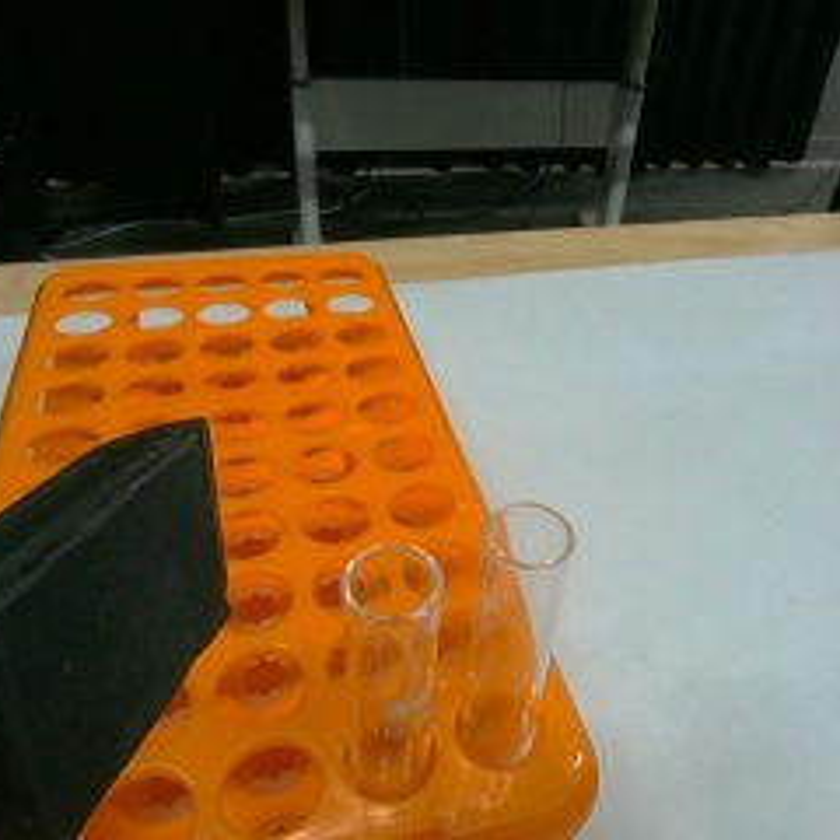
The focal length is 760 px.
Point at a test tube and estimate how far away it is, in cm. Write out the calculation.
Location: (530, 533)
Opposite edges: (475, 631), (551, 641)
Span in the image = √((551 - 475)² + (641 - 631)²) = 77 px
Physical span ≈ 1.4 cm
Depth = focal length × physical span / span in the image = 760 × 1.4 / 77 = 13.8 cm
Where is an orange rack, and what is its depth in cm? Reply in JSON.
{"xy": [260, 344], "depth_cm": 25.8}
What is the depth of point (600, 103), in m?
1.797
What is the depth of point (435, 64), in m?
1.844
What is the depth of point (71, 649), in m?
0.063
